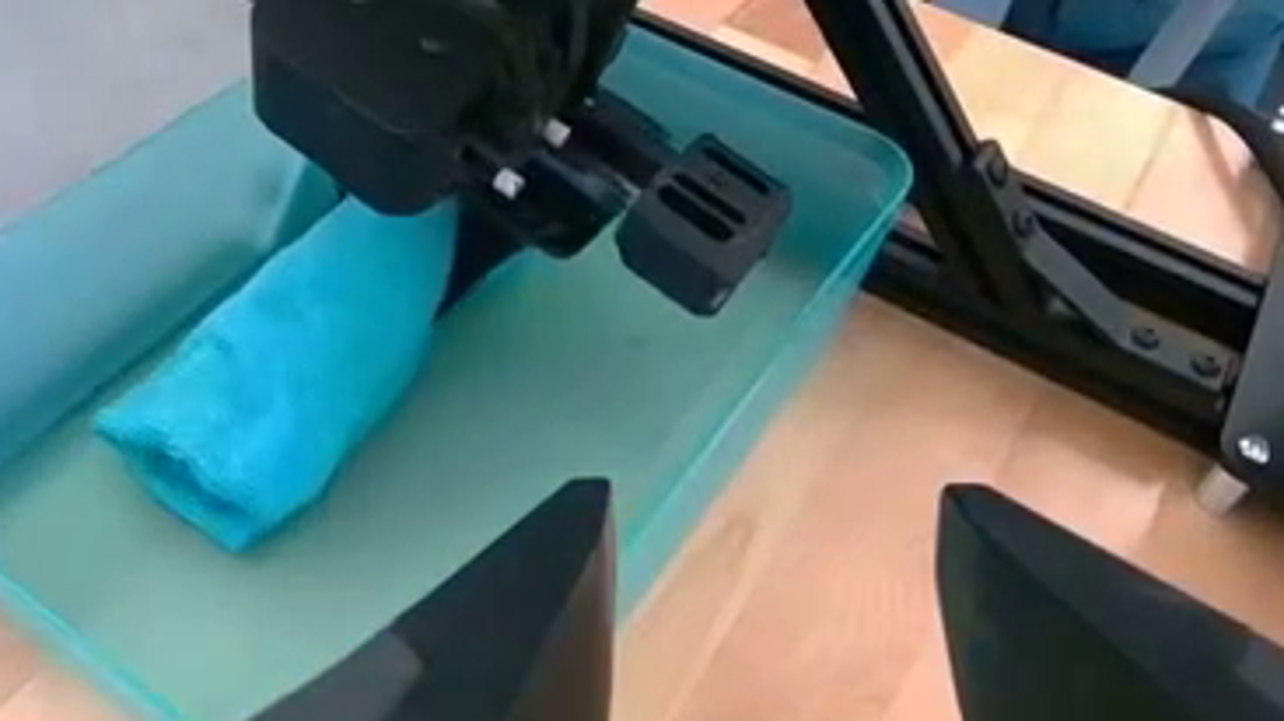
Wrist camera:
narrower than 2 centimetres, the teal towel at (292, 355)?
Answer: No.
what's the real distance the teal towel at (292, 355) to the basket at (551, 400)
Give it in cm.
Answer: 8.7 centimetres
